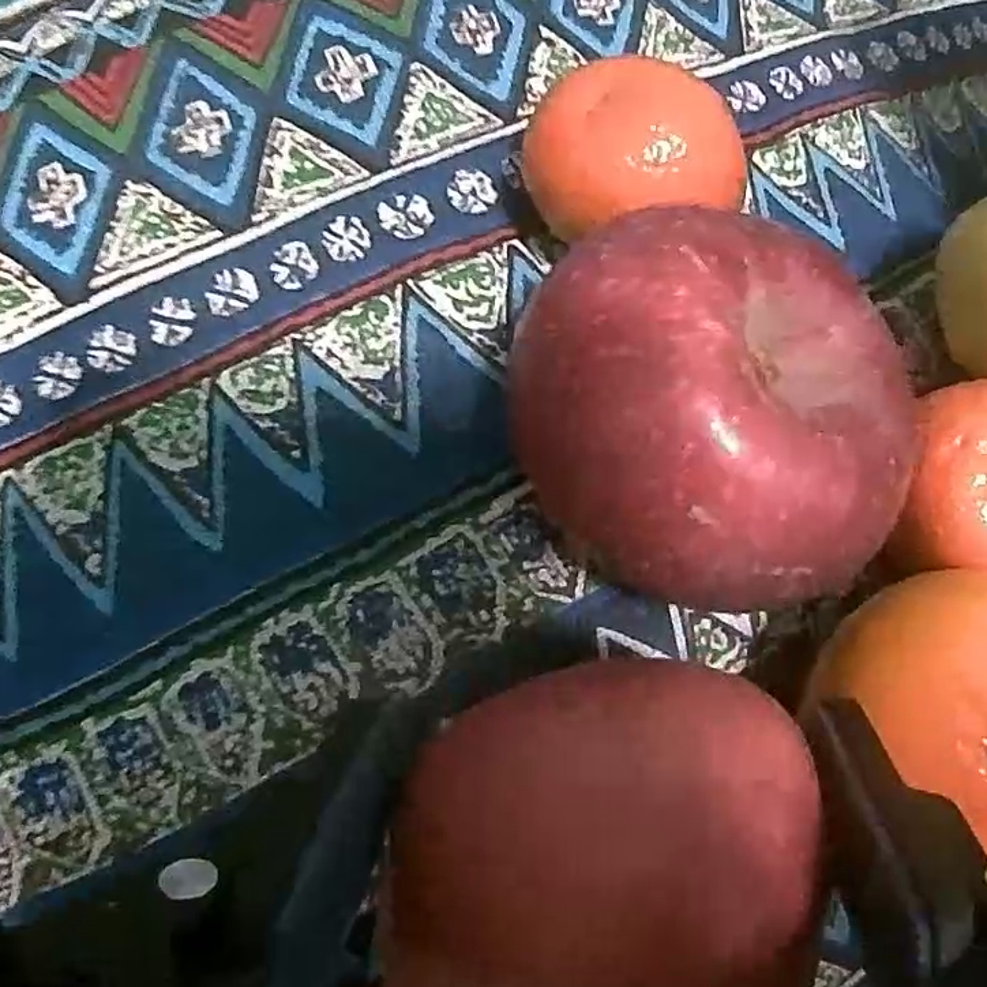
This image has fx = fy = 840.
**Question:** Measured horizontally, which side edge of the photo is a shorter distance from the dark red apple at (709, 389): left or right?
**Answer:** right

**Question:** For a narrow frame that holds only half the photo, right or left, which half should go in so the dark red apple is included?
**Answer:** right

